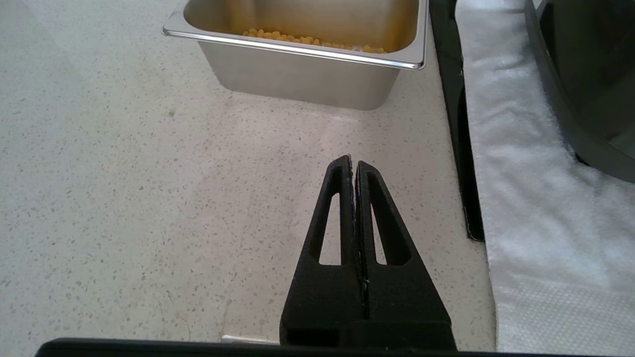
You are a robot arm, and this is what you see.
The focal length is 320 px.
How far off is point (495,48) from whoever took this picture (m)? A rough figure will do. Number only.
0.35

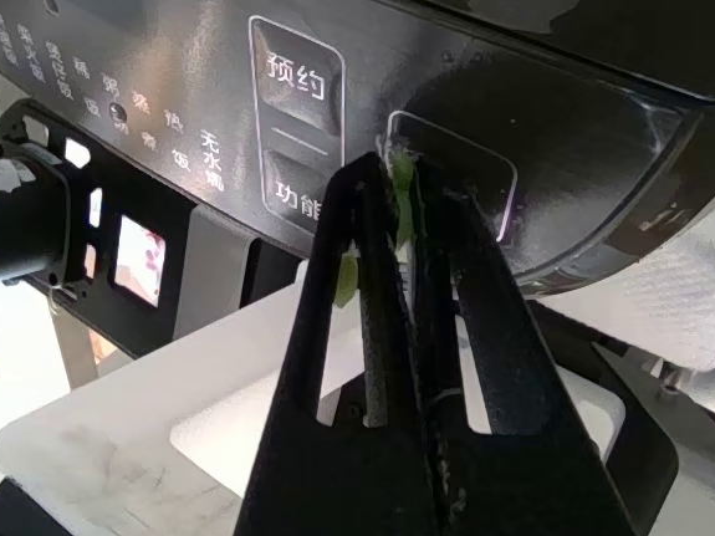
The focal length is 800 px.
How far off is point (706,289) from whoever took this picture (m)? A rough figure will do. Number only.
0.33

